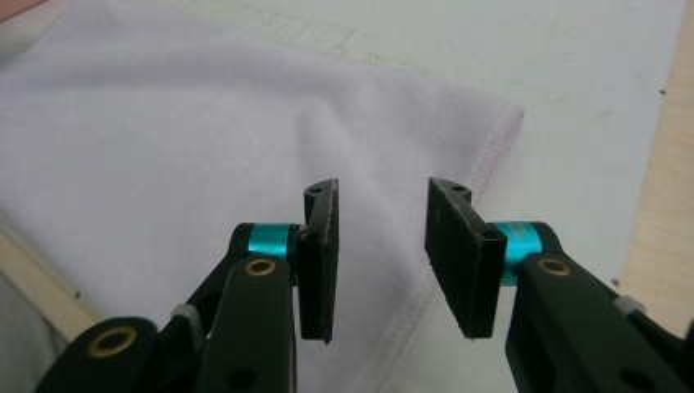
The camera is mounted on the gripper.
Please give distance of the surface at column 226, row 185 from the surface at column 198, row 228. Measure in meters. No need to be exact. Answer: roughly 0.03 meters
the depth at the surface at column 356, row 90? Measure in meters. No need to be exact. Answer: roughly 0.21 meters
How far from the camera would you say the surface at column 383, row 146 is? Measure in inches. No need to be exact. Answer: roughly 8 inches
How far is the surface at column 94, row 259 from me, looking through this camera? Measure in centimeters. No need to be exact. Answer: roughly 17 centimeters
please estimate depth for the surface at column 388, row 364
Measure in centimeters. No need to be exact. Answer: roughly 13 centimeters
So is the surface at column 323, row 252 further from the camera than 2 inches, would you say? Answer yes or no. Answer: yes
